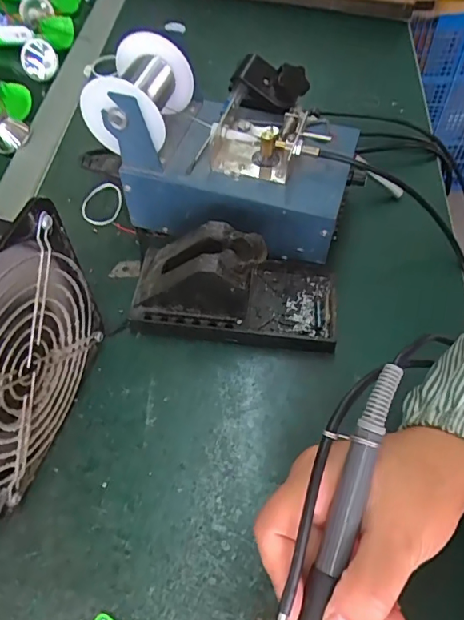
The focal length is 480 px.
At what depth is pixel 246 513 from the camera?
30.9 cm

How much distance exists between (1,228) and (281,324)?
0.210 metres

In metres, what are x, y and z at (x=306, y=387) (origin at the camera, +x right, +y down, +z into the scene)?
(0.056, 0.058, 0.362)

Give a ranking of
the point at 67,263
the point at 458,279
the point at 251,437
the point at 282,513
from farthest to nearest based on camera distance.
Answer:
the point at 458,279, the point at 251,437, the point at 67,263, the point at 282,513

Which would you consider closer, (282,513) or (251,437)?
(282,513)

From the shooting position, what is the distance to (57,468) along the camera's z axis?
1.067 feet

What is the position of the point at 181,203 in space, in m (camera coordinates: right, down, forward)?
(-0.042, -0.088, 0.399)

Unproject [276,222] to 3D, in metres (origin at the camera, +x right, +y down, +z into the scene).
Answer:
(0.035, -0.069, 0.384)

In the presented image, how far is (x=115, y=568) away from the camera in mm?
292

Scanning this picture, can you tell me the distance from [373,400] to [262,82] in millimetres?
317

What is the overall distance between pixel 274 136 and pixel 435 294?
207 millimetres

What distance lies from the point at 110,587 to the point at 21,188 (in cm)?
37.1

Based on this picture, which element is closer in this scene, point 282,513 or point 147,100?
point 282,513

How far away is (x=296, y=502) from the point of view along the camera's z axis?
21.9 centimetres

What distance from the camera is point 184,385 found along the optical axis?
14.23 inches

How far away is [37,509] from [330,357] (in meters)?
0.229

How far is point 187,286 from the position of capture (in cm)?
34.9

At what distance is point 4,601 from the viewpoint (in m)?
0.282

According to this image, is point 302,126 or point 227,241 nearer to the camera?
point 227,241

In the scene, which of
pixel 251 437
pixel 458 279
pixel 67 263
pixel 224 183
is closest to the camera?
pixel 67 263

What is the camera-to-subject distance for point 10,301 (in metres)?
0.254

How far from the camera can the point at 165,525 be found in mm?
305

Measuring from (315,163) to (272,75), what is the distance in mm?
96
